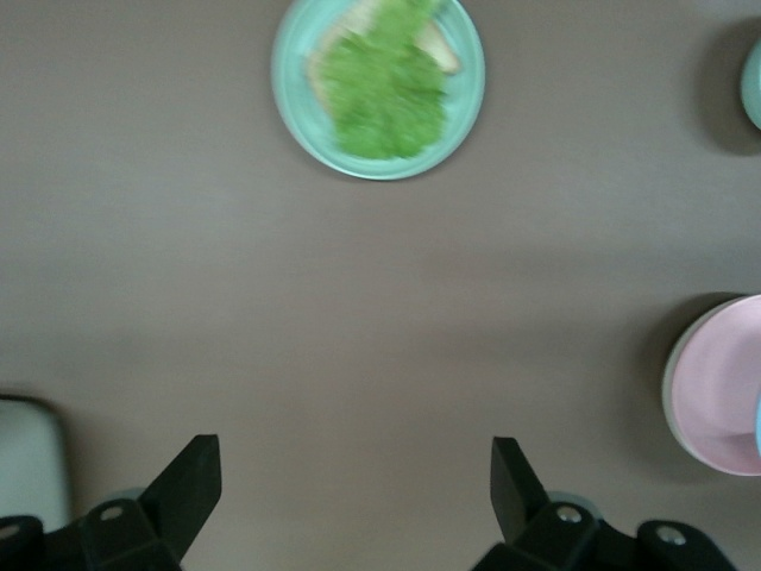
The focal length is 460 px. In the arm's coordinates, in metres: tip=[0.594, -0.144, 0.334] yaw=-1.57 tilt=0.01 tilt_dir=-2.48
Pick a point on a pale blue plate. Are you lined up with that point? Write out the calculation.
Pale blue plate: at (307, 18)
Going straight down, the gripper lands at: (373, 318)
Error right in the image ~ -0.059 m
Error up in the image ~ 0.299 m
Image right, in the arm's axes = (cos(yaw), sin(yaw)) = (cos(-1.57), sin(-1.57)) = (0.001, -1.000)
Image up, in the arm's axes = (-sin(yaw), cos(yaw)) = (1.000, 0.001)
Move = error right * image right + error up * image up = -0.059 * (0.001, -1.000) + 0.299 * (1.000, 0.001) = (0.299, 0.059) m
New position = tip + move = (0.594, -0.144) + (0.299, 0.059) = (0.893, -0.085) m
Distance to move = sqrt(0.299**2 + 0.059**2) = 0.305 m
Lined up (within 0.02 m)? 0.305 >= 0.02, so no
